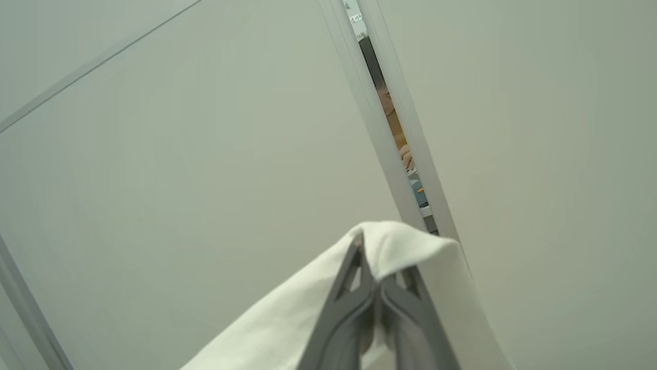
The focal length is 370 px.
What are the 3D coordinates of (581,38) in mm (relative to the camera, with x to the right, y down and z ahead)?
(381, -222, 533)

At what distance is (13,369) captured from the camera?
0.870 meters

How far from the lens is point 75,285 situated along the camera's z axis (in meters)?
0.955

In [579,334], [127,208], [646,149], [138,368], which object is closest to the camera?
[646,149]

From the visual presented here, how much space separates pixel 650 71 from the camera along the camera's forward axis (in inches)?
19.94

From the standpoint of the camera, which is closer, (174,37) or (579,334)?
(579,334)

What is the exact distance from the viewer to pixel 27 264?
3.254 ft

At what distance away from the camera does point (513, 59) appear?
56.9 cm

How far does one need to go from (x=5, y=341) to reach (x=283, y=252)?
72.2 cm

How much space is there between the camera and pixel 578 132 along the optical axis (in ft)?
1.817

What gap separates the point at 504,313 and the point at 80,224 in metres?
0.958

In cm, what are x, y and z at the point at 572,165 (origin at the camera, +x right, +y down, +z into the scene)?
(39.5, -3.2, 56.4)

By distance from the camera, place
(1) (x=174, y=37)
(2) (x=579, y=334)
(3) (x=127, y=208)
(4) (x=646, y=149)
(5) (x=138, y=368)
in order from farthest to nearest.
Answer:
(5) (x=138, y=368) → (3) (x=127, y=208) → (1) (x=174, y=37) → (2) (x=579, y=334) → (4) (x=646, y=149)

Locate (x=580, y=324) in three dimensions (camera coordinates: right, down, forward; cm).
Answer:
(44.8, 24.7, 59.7)

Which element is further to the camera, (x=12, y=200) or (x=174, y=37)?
(x=12, y=200)

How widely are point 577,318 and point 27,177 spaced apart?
1230 millimetres

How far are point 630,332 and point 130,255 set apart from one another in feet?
3.383

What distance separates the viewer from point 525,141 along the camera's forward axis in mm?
582

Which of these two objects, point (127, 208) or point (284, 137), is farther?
point (127, 208)

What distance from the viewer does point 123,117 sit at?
32.16 inches

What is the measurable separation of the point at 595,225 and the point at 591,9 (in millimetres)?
336

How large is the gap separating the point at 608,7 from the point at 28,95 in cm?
113.8

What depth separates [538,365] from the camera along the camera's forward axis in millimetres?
634
